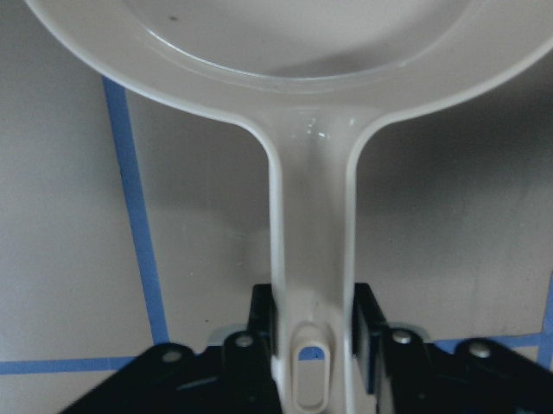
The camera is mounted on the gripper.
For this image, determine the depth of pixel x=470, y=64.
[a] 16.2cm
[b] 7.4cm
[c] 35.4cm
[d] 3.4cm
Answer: a
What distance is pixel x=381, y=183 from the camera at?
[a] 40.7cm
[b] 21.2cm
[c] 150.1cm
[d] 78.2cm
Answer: b
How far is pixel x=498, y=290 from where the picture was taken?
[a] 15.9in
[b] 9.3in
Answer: b
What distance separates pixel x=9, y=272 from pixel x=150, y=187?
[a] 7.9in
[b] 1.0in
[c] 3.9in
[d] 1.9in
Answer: c
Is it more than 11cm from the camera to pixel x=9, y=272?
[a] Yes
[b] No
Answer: a
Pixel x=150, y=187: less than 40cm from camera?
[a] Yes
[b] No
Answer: a
